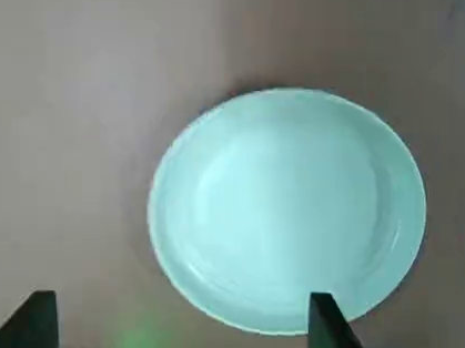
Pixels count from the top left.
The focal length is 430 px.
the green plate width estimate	19 cm.
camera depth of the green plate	32 cm.
